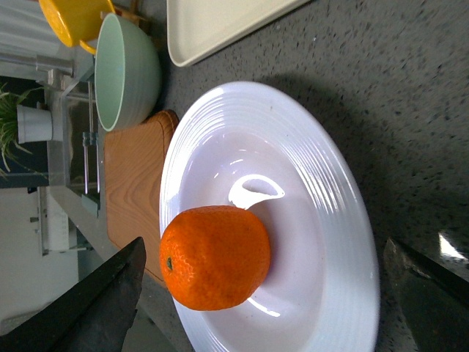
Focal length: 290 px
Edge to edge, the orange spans 7.2 cm.
